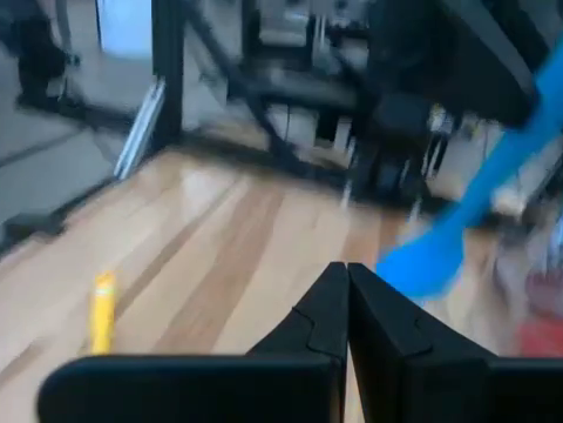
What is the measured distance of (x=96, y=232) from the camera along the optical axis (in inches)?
17.56

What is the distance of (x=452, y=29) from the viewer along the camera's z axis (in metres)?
0.121

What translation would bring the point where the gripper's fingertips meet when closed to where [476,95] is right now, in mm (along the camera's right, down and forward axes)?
(42, -55, 7)

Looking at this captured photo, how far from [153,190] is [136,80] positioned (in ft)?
9.693

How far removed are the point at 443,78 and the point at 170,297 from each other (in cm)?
32.6

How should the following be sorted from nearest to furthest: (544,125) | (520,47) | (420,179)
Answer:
(544,125) → (520,47) → (420,179)

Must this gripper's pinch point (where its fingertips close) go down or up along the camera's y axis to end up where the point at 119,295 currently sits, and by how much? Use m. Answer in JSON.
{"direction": "down", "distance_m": 0.061}

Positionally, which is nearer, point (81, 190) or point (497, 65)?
point (497, 65)

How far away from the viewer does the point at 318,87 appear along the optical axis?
89.4cm

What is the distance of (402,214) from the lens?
57.7 centimetres

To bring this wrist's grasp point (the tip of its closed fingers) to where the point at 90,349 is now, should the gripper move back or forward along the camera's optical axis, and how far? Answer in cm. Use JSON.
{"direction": "forward", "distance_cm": 21.1}

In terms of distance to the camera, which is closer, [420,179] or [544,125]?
[544,125]

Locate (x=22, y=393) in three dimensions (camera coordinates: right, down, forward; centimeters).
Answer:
(-18.4, 12.9, 28.3)

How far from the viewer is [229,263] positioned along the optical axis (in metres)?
0.431

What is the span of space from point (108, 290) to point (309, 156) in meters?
0.392

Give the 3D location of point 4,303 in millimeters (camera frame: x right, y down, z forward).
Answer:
(-241, 80, 348)

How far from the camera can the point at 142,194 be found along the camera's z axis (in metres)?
0.526

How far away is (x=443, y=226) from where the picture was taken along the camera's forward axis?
6.08 inches

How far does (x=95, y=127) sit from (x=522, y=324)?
0.697 meters

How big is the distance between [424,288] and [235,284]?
265 mm

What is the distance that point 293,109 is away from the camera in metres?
0.872

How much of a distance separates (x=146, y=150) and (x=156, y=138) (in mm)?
27

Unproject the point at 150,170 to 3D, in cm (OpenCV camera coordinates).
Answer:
(-19.5, -6.1, 58.7)

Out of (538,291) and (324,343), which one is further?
(538,291)

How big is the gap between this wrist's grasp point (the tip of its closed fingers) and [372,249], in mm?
398

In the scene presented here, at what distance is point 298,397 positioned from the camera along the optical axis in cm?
3.5

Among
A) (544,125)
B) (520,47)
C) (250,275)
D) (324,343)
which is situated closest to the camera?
(324,343)
